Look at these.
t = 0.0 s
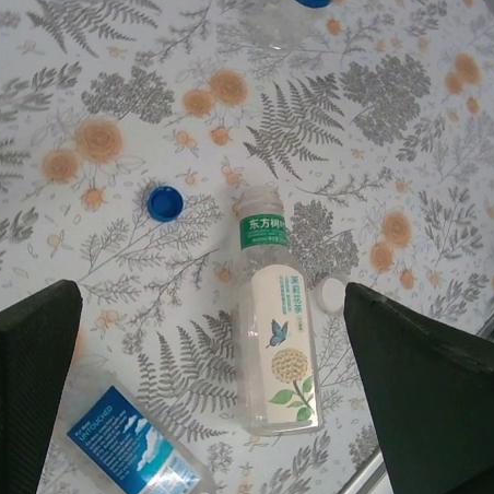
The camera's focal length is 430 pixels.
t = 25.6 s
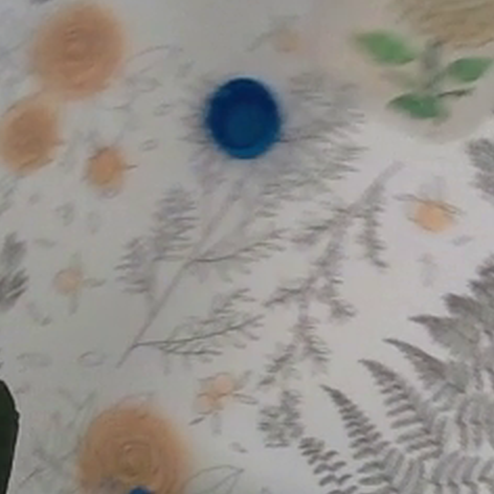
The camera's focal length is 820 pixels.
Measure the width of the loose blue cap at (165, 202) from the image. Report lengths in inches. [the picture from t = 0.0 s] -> 1.3
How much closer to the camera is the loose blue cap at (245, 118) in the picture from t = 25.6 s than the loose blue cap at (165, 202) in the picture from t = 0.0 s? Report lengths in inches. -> 2.1
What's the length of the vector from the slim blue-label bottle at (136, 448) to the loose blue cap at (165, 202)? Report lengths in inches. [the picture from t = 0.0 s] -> 7.7
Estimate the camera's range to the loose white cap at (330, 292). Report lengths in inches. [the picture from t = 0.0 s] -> 16.4
